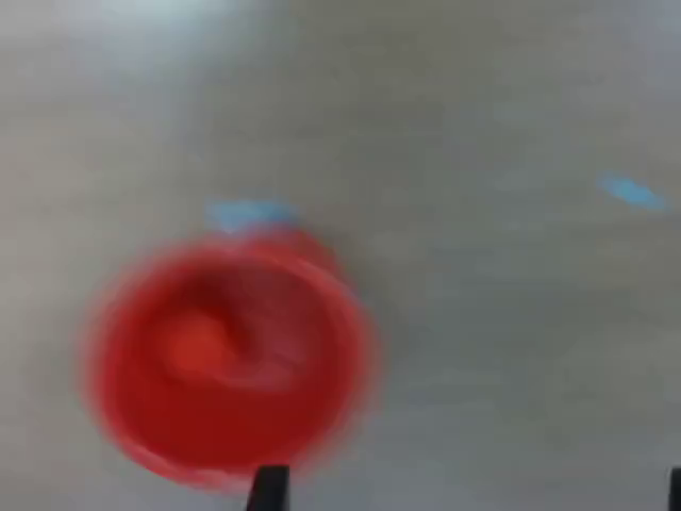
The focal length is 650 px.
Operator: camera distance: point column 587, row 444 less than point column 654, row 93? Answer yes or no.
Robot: no
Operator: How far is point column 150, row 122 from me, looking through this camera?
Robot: From the viewpoint of this photo, point column 150, row 122 is 26.7 cm away.
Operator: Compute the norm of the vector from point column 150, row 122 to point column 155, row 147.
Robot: In the real scene, point column 150, row 122 and point column 155, row 147 are separated by 1.0 cm, point to point.
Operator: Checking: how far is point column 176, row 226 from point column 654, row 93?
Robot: The distance of point column 176, row 226 from point column 654, row 93 is about 20.5 cm.
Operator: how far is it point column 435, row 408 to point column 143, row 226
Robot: Measured in 3D, the distance from point column 435, row 408 to point column 143, row 226 is 15.6 cm.
